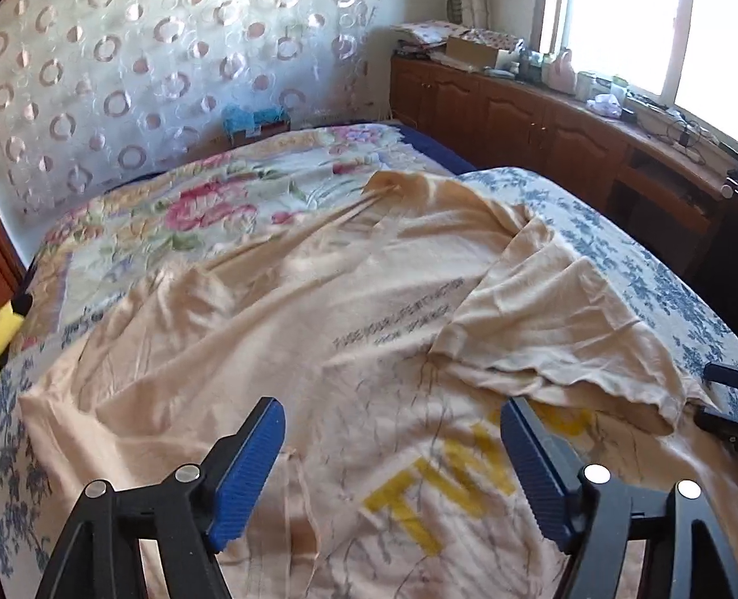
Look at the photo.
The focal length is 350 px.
**Question:** Now determine: the spot at 535,330 or the spot at 199,254, which is farther from the camera?
**Answer:** the spot at 199,254

**Question:** Find out if the spot at 289,450 is farther than 80 mm from the camera
Answer yes or no.
**Answer:** yes

**Question:** Is it the spot at 425,270 or the spot at 213,93 that's closer to the camera?
**Answer:** the spot at 425,270

